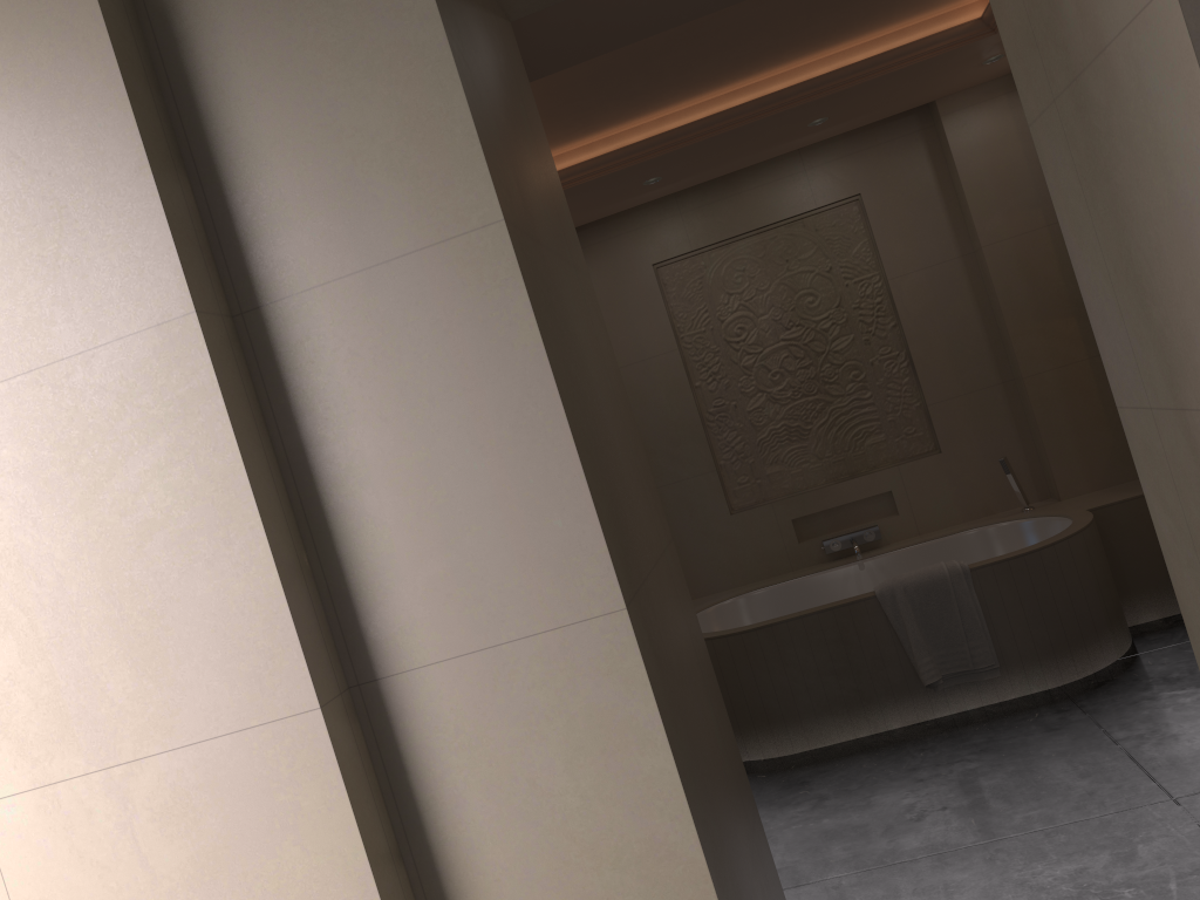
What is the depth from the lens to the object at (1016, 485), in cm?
486.0
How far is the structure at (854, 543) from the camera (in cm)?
502.9
